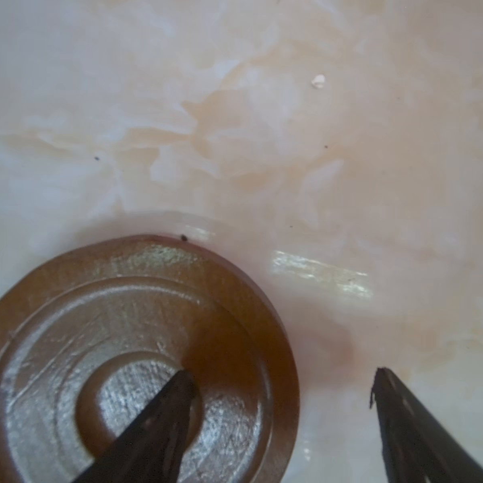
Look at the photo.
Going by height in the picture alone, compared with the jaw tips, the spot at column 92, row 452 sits lower.
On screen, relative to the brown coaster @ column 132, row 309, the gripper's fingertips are lower.
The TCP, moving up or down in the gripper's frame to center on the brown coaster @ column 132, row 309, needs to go 0.9 in up.
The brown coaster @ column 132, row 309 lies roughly 2.3 in from the fingertips.
